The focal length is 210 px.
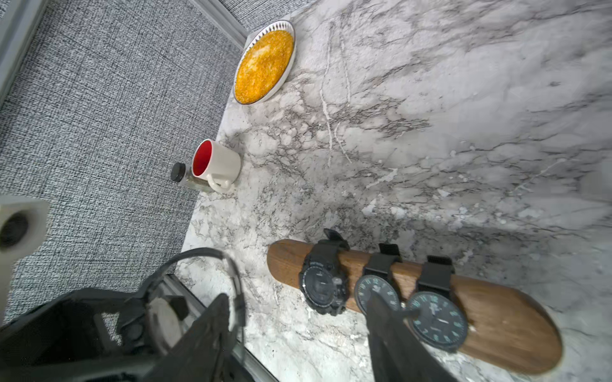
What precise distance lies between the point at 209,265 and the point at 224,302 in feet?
1.548

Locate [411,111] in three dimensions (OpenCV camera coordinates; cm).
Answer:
(16.4, -9.9, 30.8)

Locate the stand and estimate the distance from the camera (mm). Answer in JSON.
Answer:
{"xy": [496, 317], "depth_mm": 149}

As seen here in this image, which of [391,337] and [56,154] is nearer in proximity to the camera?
[391,337]

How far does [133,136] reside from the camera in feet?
1.827

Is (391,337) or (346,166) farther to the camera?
(346,166)

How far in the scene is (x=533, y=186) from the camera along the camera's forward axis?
0.215 meters

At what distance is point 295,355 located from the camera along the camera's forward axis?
319 mm

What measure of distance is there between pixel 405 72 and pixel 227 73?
1.990ft

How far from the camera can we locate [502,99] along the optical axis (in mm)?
248

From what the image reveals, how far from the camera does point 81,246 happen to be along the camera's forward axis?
0.505 meters

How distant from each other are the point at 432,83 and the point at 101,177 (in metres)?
0.710

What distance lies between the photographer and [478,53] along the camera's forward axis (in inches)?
10.82

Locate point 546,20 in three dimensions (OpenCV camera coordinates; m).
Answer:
(0.282, -0.174, 0.241)

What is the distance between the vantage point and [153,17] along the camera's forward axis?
559 mm

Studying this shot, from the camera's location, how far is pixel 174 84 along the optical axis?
615 mm

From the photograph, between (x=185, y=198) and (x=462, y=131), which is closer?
(x=462, y=131)

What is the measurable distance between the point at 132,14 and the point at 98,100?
21.9 centimetres
